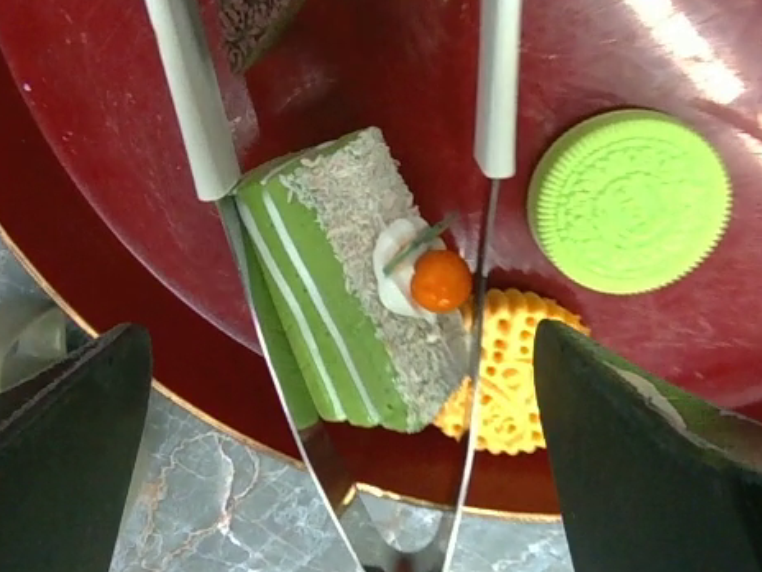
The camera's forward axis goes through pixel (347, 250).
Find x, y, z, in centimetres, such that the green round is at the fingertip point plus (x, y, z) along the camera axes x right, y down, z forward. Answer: [6.7, -3.4, 1.5]
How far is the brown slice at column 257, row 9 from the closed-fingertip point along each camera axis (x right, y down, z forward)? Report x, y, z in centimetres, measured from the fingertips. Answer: [-1.6, -6.6, -1.0]
